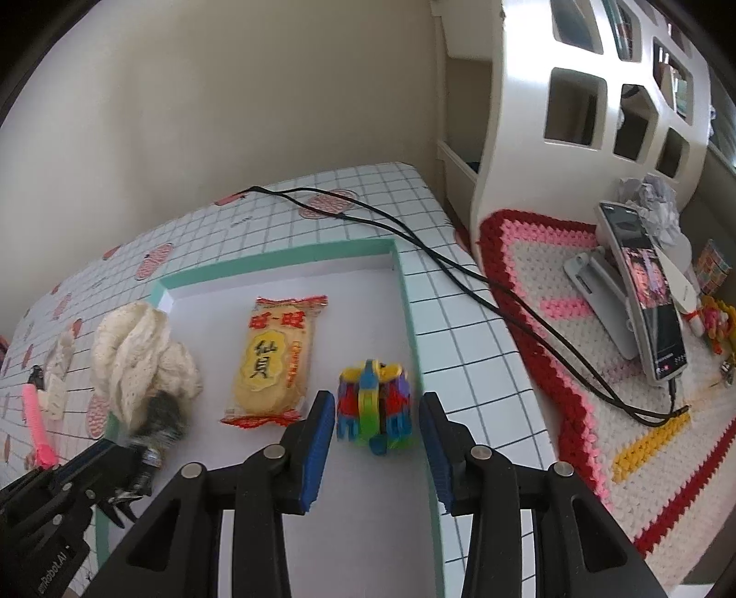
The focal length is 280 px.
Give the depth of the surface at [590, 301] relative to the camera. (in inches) About 8.0 in
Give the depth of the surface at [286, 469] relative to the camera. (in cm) About 7.3 cm
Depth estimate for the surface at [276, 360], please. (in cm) About 15.7 cm
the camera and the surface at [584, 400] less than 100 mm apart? No
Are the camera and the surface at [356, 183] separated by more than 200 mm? Yes
